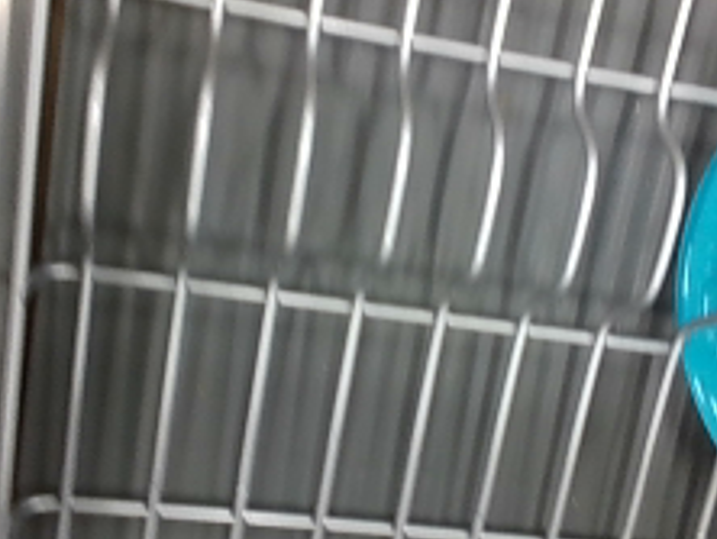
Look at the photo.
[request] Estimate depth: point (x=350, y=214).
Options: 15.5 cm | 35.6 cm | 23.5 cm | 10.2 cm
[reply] 35.6 cm
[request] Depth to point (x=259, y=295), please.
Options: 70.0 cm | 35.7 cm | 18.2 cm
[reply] 35.7 cm
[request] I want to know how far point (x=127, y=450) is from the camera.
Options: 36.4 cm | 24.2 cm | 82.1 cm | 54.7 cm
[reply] 36.4 cm
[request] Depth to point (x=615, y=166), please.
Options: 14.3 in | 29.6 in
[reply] 14.3 in
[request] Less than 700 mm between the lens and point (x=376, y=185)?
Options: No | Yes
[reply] Yes
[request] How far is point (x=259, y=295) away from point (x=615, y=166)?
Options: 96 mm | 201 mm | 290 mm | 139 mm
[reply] 139 mm
